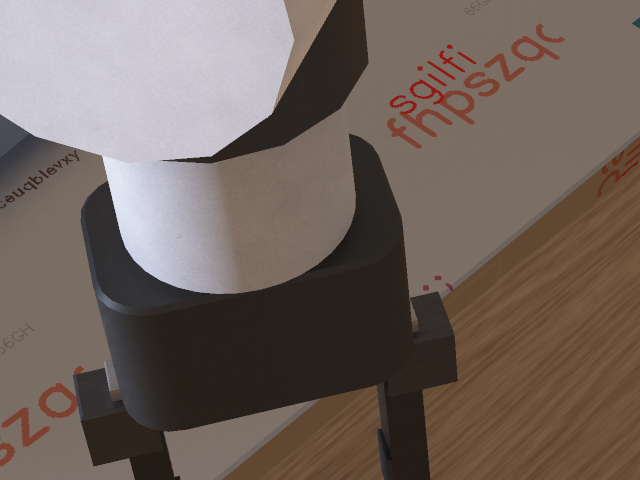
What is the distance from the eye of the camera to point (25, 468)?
3.098 ft

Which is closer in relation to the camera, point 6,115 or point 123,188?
point 6,115

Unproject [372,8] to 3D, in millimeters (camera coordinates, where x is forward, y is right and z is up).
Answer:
(1173, 32, 142)

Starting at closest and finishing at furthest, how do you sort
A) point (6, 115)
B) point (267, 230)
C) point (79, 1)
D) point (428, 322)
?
point (79, 1) < point (6, 115) < point (267, 230) < point (428, 322)

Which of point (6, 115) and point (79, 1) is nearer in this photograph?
point (79, 1)

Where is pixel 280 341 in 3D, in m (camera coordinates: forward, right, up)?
(0.537, -0.011, -0.028)

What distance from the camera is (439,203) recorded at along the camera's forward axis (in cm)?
106.7

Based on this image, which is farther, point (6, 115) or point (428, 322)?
point (428, 322)

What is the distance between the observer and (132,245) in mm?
523

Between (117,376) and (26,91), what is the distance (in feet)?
0.420

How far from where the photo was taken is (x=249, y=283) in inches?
20.20

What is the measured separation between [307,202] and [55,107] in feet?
0.275

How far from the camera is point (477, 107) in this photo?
3.667ft

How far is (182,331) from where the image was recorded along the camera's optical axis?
52.5 centimetres

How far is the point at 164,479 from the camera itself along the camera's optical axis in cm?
60.0

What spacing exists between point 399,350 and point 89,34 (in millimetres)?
168

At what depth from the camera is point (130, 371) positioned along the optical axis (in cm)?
53.9

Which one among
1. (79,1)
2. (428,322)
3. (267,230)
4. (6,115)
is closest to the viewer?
(79,1)

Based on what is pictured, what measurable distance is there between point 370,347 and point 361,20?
108 mm

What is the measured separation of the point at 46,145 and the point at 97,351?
0.154 m

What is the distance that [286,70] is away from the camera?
41.2 centimetres

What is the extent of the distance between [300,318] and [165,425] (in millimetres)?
54

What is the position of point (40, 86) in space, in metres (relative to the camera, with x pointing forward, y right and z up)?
(0.444, -0.065, 0.036)
